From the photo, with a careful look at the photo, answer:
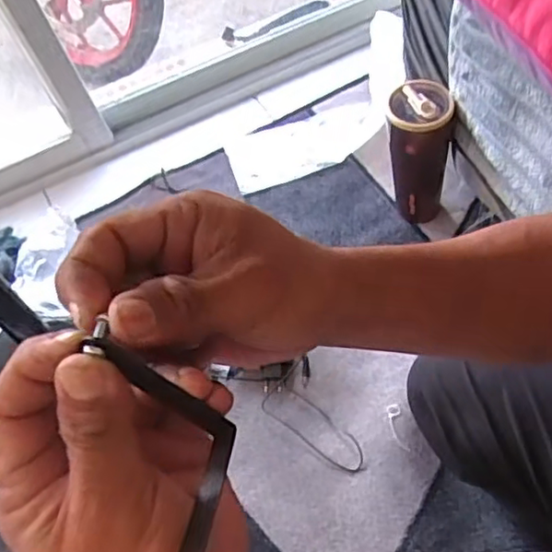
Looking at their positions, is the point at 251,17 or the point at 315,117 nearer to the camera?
the point at 315,117

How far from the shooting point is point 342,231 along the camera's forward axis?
0.982 m

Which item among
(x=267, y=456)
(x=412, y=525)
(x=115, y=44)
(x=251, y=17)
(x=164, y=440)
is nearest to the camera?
(x=164, y=440)

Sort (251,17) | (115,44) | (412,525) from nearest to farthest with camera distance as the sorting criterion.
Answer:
(412,525), (115,44), (251,17)

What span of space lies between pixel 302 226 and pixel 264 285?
0.734m

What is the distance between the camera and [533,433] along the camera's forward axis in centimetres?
57.7

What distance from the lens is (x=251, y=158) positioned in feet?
3.471

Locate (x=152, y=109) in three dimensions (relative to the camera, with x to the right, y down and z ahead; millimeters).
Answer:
(-203, -287, 1134)

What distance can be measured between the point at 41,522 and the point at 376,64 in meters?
1.079

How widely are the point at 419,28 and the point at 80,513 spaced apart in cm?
72.7

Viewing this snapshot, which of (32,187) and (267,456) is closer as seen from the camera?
(267,456)

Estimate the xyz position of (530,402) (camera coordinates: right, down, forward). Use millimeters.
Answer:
(243, 121, 569)

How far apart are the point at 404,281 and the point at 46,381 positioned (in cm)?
18.4

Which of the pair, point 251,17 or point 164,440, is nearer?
point 164,440

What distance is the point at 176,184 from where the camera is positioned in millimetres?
1062

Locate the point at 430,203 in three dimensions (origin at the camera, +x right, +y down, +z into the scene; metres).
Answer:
(0.241, -0.112, 0.945)

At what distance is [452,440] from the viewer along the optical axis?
64.8cm

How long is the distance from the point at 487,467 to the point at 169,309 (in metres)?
0.492

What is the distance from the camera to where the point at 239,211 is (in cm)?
28.8

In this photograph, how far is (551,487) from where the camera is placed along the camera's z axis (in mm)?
576

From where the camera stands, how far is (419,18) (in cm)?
77.5

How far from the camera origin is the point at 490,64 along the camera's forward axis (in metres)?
0.685

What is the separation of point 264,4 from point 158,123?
2.914 feet
